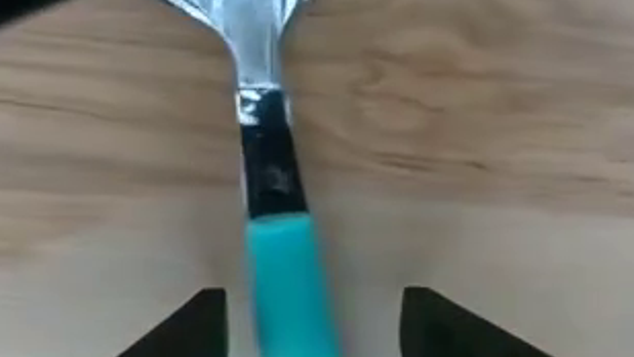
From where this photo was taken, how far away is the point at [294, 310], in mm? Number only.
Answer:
108
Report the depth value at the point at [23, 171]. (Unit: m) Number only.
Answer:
0.108
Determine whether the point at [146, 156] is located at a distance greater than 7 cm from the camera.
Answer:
yes
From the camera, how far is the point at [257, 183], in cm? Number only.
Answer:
10.4
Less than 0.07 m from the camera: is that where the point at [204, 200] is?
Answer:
no
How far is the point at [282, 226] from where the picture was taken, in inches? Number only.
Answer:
4.2
